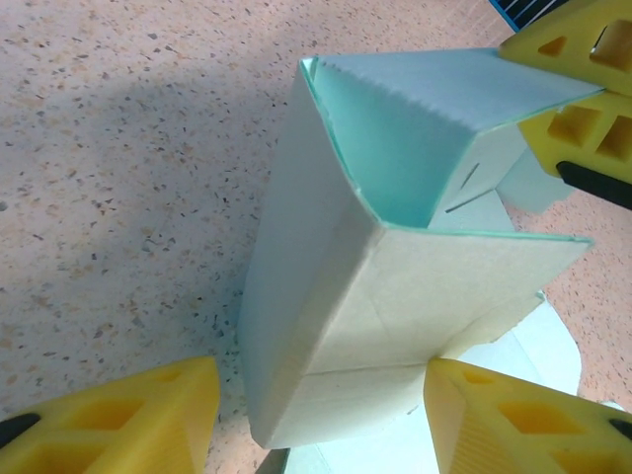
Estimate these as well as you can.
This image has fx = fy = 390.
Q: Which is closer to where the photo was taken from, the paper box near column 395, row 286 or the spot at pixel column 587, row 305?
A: paper box near column 395, row 286
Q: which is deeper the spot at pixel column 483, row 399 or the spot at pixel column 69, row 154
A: spot at pixel column 69, row 154
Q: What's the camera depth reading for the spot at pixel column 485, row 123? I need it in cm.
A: 6.1
